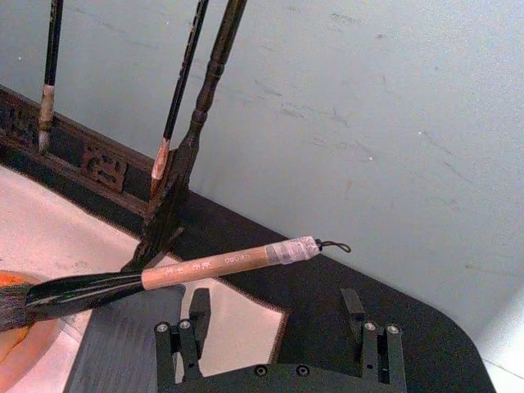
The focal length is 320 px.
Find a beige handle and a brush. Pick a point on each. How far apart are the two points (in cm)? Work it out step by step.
Beige handle: at (300, 249), depth ≈ 20.2 cm
Brush: at (26, 303), depth ≈ 19.3 cm
Offset across the image ≈ 17.0 cm
Depth offset = 20.2 - 19.3 = 0.9 cm
Straight-line distance = sqrt(offset across the image^2 + depth offset^2) = sqrt(17.0^2 + 0.9^2) = 17.0 cm
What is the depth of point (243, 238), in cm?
42.6
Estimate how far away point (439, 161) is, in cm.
38.9
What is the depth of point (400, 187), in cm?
41.2
